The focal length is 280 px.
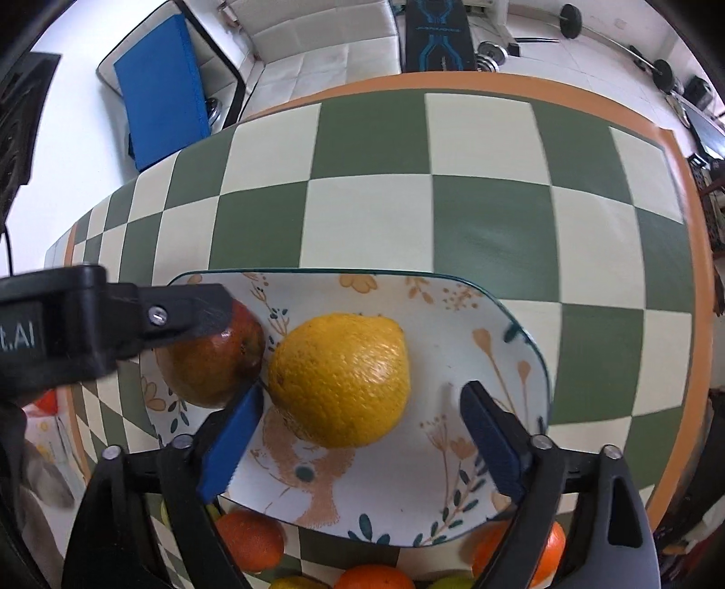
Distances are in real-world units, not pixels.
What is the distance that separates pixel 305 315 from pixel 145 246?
20.4 cm

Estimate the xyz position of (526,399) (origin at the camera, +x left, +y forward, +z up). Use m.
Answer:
(-0.084, 0.117, -0.046)

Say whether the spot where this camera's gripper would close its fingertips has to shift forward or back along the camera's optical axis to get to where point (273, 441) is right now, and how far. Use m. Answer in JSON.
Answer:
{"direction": "forward", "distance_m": 0.034}

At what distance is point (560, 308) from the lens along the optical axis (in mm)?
134

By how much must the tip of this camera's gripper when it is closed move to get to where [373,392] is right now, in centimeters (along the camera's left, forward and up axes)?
(-0.4, -3.0, 0.6)

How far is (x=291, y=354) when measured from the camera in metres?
0.103

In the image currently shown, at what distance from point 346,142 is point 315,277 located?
103 millimetres

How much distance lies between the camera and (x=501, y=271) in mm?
143

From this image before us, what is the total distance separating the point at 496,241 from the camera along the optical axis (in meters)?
0.144

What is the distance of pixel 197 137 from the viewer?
553 mm

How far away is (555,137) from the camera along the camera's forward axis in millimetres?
133

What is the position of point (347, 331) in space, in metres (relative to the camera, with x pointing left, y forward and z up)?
(0.005, 0.106, -0.009)

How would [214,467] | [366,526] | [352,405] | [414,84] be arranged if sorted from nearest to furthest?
[214,467] < [352,405] < [366,526] < [414,84]

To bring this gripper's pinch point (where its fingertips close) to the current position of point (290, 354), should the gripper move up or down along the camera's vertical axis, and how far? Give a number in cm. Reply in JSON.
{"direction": "up", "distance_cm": 1.9}

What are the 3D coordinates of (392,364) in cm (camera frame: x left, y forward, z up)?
(-1.3, 10.6, -2.2)

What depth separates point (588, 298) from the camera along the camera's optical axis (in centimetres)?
12.9

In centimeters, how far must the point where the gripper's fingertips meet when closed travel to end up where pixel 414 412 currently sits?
3.8

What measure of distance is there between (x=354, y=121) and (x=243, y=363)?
174 millimetres

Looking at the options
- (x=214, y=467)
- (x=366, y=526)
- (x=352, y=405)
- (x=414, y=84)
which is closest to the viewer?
(x=214, y=467)

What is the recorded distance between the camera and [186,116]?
1.658 ft

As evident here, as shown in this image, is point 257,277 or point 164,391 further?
point 164,391

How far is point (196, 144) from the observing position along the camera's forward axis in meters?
0.205

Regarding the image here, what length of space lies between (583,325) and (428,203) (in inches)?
4.81

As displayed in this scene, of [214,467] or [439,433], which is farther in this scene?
[439,433]

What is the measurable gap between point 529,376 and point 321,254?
0.136 metres

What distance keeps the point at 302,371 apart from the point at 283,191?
134 millimetres

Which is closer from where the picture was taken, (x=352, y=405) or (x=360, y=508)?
(x=352, y=405)
